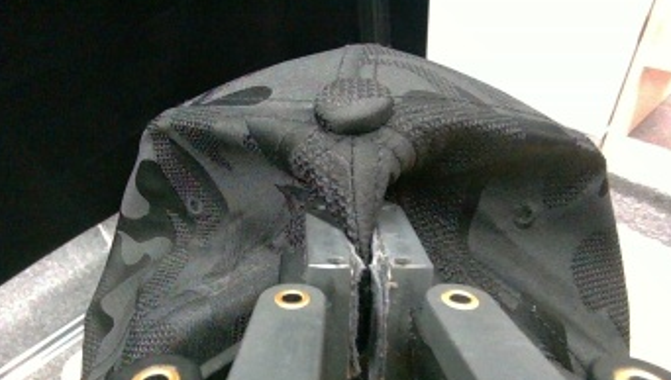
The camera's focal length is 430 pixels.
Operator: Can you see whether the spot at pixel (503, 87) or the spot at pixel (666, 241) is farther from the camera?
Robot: the spot at pixel (503, 87)
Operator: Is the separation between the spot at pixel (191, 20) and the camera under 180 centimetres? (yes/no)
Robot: yes
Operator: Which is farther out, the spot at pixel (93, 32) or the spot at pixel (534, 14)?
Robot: the spot at pixel (534, 14)
